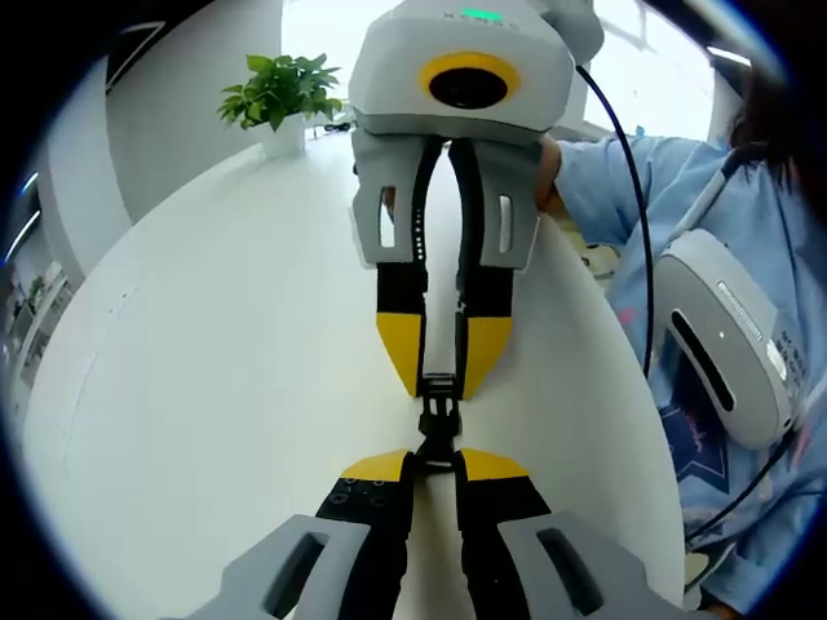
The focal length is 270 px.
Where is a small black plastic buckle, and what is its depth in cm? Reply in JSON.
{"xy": [441, 423], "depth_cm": 13.3}
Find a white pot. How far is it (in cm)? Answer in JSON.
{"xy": [282, 142], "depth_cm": 57.7}
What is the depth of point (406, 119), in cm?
8.0
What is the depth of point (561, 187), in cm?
26.6
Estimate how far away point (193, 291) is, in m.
0.211
